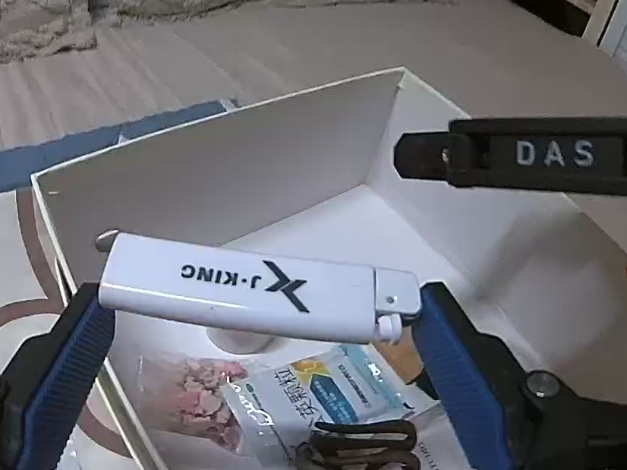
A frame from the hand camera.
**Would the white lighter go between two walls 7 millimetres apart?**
No

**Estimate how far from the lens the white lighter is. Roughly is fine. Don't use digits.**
One hundred two millimetres

